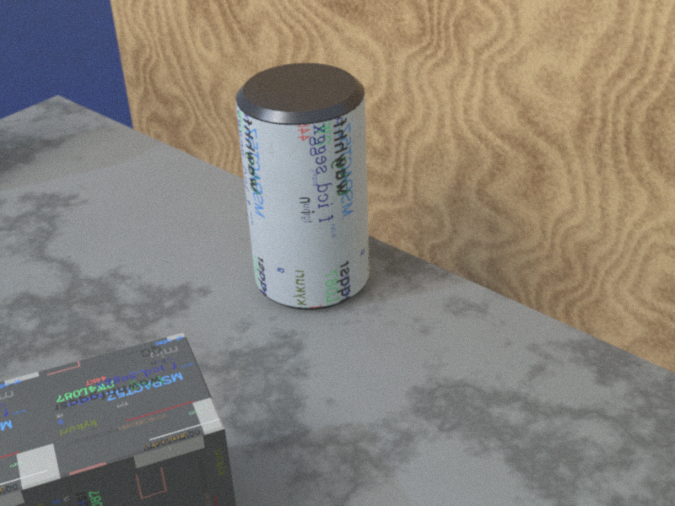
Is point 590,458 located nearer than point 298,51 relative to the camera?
Yes

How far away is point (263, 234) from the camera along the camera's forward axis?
0.519 meters

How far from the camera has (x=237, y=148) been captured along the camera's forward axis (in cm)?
77.8

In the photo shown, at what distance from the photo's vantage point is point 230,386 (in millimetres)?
493

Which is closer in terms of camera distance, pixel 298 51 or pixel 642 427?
pixel 642 427

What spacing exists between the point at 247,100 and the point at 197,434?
188mm

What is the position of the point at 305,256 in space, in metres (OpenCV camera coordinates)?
(-0.017, 0.002, 0.516)

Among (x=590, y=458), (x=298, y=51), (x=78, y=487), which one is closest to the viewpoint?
(x=78, y=487)

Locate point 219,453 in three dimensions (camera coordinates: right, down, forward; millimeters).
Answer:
(-45, 77, 373)

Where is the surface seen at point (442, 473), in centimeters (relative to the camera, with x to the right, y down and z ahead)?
(4.7, 10.0, 44.0)

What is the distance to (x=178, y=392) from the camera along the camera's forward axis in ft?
1.257

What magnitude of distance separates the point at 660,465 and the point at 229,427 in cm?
20.0

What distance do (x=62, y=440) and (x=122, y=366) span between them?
44mm

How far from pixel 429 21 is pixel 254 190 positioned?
166mm

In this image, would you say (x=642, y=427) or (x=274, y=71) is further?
(x=274, y=71)

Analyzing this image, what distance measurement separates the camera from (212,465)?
1.230ft

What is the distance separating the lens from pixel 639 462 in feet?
1.445

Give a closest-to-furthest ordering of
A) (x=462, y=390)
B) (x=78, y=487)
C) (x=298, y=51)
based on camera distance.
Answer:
(x=78, y=487) < (x=462, y=390) < (x=298, y=51)

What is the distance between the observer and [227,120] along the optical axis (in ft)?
2.527

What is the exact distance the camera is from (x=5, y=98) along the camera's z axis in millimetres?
2799

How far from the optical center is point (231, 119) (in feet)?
2.513

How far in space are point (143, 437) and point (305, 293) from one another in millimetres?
181

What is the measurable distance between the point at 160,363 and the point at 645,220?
29.4 cm
